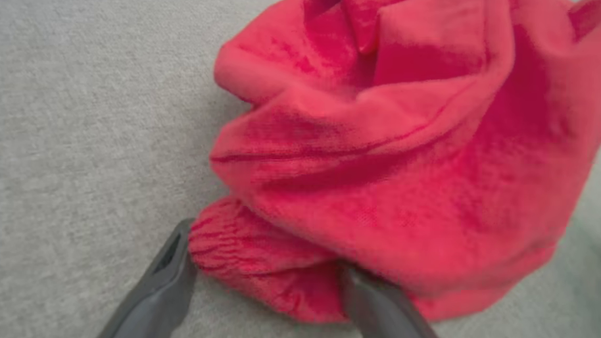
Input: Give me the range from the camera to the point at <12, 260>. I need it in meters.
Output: 0.073 m
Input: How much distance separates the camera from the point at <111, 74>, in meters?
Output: 0.138 m
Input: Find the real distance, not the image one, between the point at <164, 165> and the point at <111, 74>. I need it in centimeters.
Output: 5.6 cm
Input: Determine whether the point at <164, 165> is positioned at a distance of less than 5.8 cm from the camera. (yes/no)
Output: no
